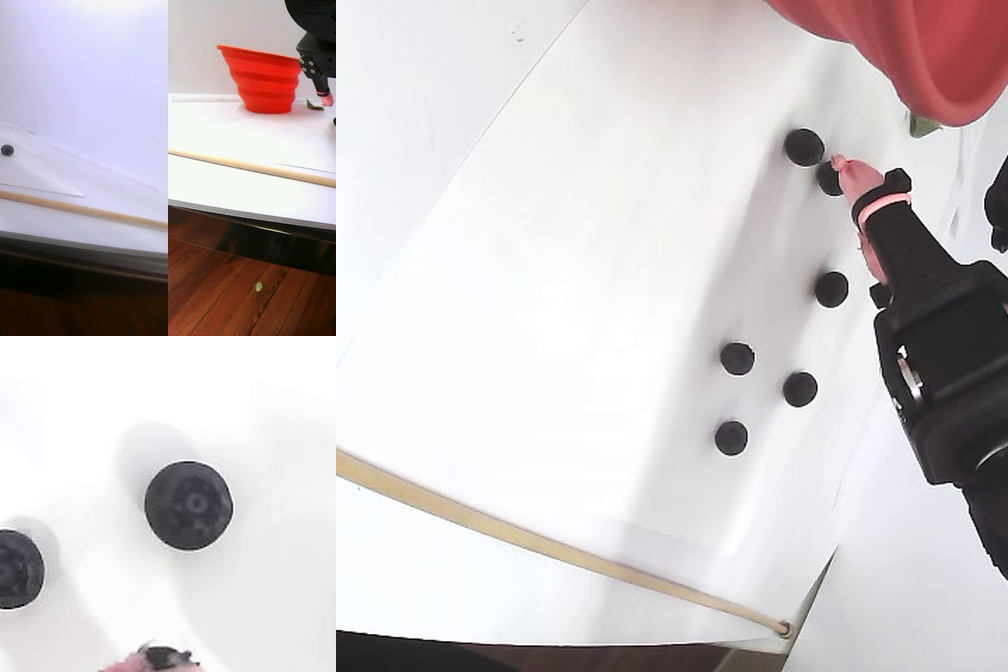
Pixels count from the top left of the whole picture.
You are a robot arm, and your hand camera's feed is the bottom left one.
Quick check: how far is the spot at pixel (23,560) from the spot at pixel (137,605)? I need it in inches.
1.1 inches
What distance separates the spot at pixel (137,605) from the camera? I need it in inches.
4.9 inches
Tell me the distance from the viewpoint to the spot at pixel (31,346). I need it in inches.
4.7 inches
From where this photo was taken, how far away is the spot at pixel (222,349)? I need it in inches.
5.1 inches
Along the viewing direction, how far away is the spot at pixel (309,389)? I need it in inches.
5.4 inches
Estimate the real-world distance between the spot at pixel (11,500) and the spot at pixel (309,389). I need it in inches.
2.8 inches
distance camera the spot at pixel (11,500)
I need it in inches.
4.6 inches
